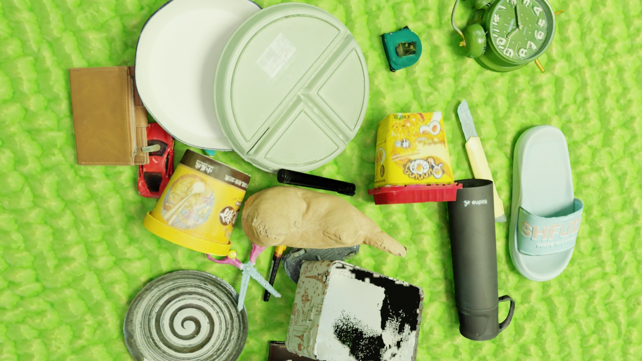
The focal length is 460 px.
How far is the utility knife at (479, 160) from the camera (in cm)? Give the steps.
Edge pixels: (459, 104), (500, 222)
Physical size across the line of sight ≈ 19.4 cm
Size in pixels = √((500 - 459)² + (222 - 104)²) = 125 px
Depth = focal length × physical size / size in pixels = 460 × 19.4 / 125 = 71.4 cm
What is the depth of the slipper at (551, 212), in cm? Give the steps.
Edge pixels: (552, 126), (542, 281)
Physical size across the line of sight ≈ 23.9 cm
Size in pixels = √((552 - 542)² + (281 - 126)²) = 155 px
Depth = focal length × physical size / size in pixels = 460 × 23.9 / 155 = 70.9 cm
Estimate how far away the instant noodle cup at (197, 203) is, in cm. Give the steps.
Edge pixels: (216, 160), (181, 246)
Physical size across the line of sight ≈ 12.5 cm
Size in pixels = √((216 - 181)² + (246 - 160)²) = 93 px
Depth = focal length × physical size / size in pixels = 460 × 12.5 / 93 = 61.8 cm
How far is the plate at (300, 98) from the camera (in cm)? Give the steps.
Edge pixels: (292, 3), (292, 170)
Physical size across the line of sight ≈ 22.4 cm
Size in pixels = 170 - 3 = 167 px
Depth = focal length × physical size / size in pixels = 460 × 22.4 / 167 = 61.7 cm
